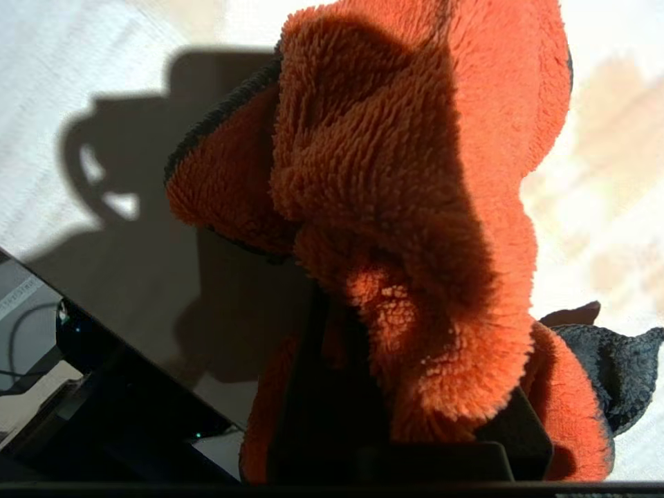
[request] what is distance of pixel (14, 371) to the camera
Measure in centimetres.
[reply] Approximately 62.8cm
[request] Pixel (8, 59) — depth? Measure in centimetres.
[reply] Approximately 11.0cm
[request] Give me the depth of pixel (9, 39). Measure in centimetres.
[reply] Approximately 10.9cm
